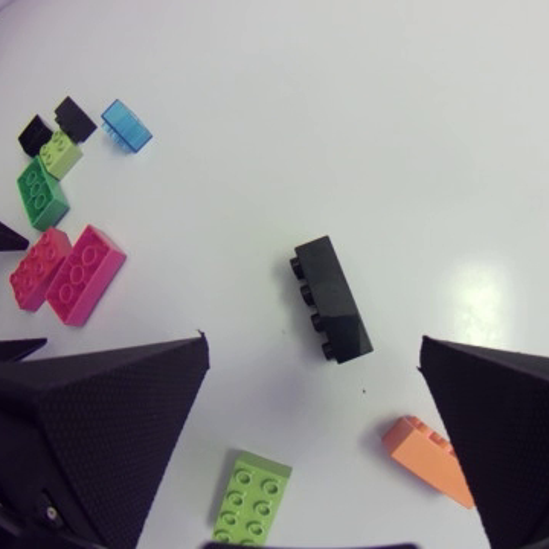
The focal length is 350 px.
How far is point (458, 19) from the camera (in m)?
0.26
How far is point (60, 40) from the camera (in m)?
0.29
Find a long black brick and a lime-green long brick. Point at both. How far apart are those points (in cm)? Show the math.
Long black brick: at (333, 298), depth ≈ 17.1 cm
Lime-green long brick: at (252, 496), depth ≈ 15.8 cm
Offset across the image ≈ 12.2 cm
Depth offset = 17.1 - 15.8 = 1.3 cm
Distance = √(offset across the image² + depth offset²) = √(12.2² + 1.3²) = 12.3 cm
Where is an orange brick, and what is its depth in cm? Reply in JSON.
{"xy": [426, 456], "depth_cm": 14.9}
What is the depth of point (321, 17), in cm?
25.9
